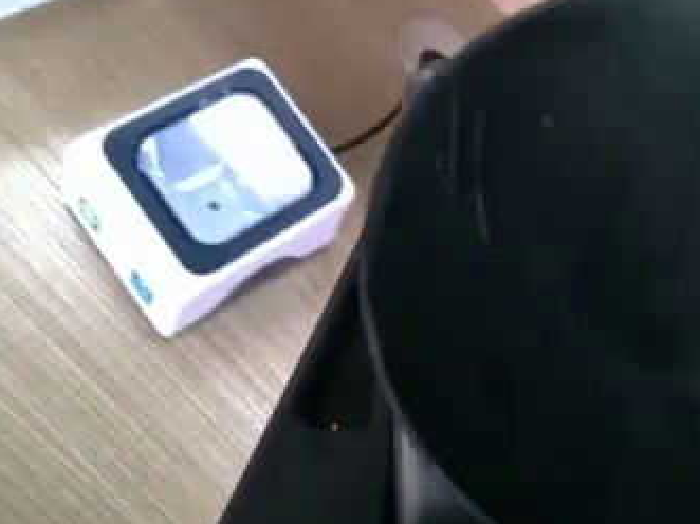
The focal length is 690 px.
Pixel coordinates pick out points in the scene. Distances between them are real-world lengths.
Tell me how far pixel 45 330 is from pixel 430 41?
30.4 centimetres

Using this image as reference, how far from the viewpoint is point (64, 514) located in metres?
0.339

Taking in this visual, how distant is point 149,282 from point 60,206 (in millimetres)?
66

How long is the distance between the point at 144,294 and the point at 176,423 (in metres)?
0.067

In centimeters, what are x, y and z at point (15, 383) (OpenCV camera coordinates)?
(-15.3, 5.7, 35.0)

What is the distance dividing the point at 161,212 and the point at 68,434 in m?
0.113

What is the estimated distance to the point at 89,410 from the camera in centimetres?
35.5

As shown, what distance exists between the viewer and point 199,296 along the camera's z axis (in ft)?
1.183

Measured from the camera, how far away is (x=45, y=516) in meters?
0.336

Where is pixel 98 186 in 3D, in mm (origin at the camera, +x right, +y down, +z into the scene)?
(-116, -36, 344)

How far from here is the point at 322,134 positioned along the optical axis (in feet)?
1.440

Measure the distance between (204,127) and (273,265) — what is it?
0.085 metres

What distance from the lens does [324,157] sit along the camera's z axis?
39.1 centimetres

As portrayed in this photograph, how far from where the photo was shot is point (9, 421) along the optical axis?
13.56 inches

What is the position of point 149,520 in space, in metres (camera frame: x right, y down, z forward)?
(-0.093, 0.123, 0.347)

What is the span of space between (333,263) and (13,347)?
0.540 feet

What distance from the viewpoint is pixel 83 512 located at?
341 mm

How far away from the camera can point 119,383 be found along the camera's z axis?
0.362 metres
